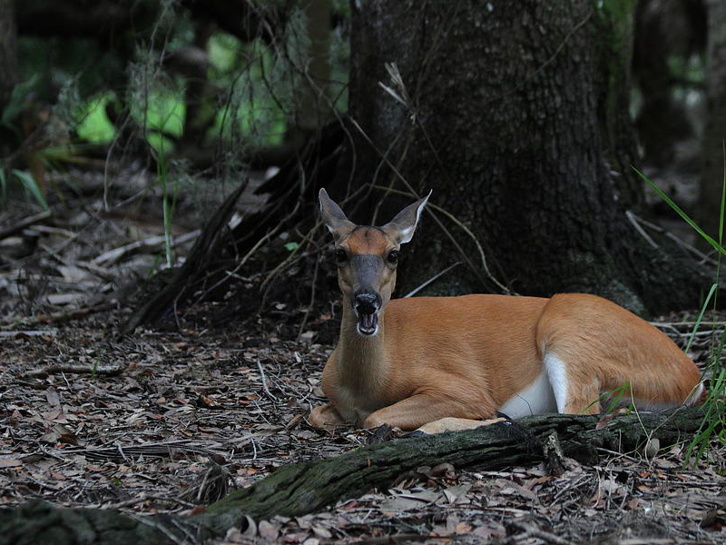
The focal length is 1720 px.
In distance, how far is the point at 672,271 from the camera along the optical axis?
40.6ft

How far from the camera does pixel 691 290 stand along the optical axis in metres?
12.3

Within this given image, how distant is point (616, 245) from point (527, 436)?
17.2 feet

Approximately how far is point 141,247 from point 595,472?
366 inches

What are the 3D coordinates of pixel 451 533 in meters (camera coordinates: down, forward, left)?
(0.86, 5.71, -0.29)

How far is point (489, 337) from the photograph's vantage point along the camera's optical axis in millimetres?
9497

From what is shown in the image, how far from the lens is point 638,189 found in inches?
567

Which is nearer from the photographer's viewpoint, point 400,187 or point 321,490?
point 321,490

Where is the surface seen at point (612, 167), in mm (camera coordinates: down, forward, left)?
(-866, 14226, -2058)

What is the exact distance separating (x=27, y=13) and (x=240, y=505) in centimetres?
2059

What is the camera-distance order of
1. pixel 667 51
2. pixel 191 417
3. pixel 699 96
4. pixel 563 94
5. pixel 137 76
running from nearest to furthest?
pixel 191 417
pixel 563 94
pixel 137 76
pixel 667 51
pixel 699 96

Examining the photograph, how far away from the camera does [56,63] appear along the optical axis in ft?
89.1

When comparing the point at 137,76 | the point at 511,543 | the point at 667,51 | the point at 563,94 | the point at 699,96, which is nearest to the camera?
the point at 511,543

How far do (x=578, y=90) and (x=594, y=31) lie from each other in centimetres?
250

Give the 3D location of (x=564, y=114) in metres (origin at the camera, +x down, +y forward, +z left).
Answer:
(-1.06, 11.54, -1.35)

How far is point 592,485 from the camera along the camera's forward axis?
21.8 ft

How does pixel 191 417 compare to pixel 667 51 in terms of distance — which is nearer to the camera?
pixel 191 417

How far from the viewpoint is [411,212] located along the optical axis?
29.4ft

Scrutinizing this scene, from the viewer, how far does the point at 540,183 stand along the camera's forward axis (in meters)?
11.5

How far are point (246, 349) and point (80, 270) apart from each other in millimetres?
3938

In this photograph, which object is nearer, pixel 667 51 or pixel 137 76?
pixel 137 76

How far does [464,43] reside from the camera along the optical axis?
11.4m

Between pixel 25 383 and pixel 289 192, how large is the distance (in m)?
4.31
